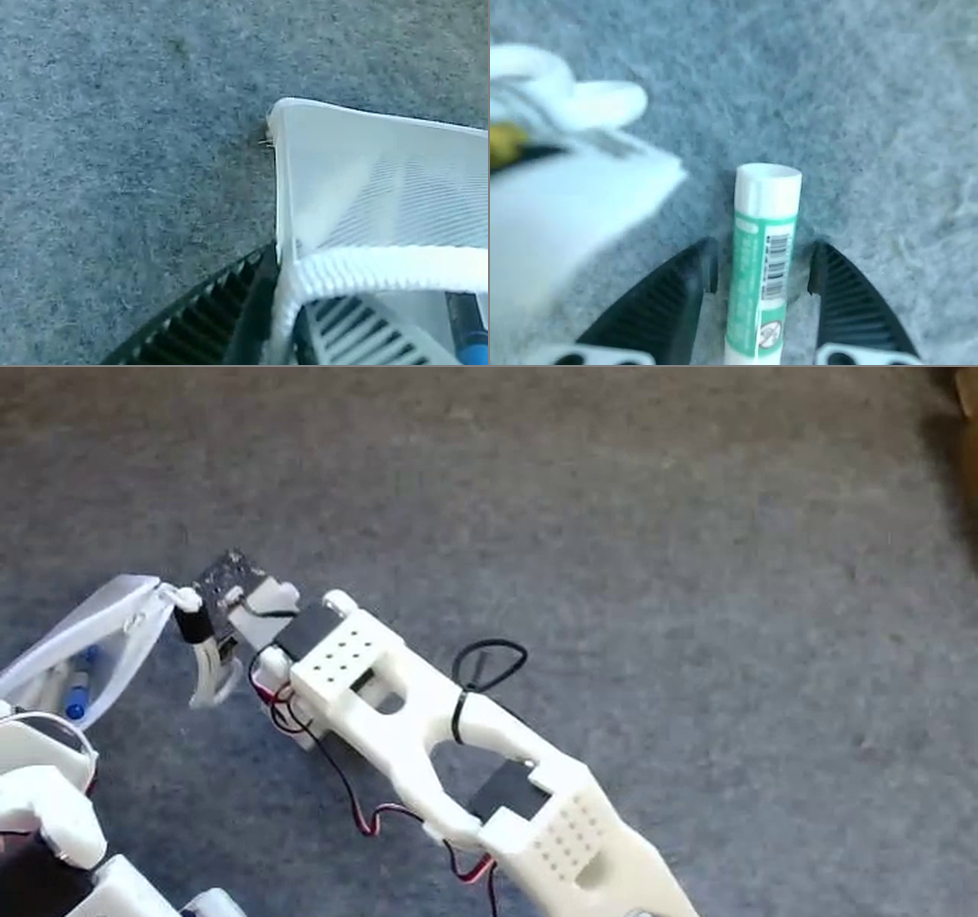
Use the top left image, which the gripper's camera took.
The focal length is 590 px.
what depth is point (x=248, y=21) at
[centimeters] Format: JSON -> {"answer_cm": 31.8}
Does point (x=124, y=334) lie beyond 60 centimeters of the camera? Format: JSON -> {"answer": false}
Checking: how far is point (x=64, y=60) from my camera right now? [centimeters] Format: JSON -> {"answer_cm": 30.1}
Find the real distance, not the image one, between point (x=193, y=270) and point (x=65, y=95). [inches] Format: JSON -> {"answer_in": 4.2}
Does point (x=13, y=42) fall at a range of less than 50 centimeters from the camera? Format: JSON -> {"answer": true}
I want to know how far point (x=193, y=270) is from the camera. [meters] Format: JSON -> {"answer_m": 0.265}
